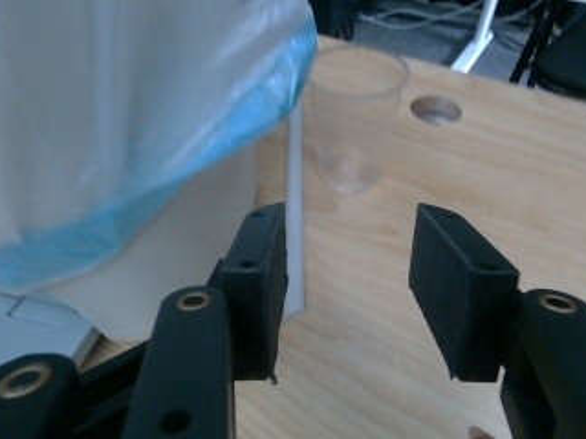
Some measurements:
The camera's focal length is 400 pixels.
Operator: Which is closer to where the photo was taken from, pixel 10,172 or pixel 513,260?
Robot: It looks like pixel 10,172 is nearer.
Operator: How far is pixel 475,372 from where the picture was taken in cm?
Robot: About 7.8 centimeters.
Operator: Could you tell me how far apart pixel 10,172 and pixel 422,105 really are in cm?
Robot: 36.8 centimeters
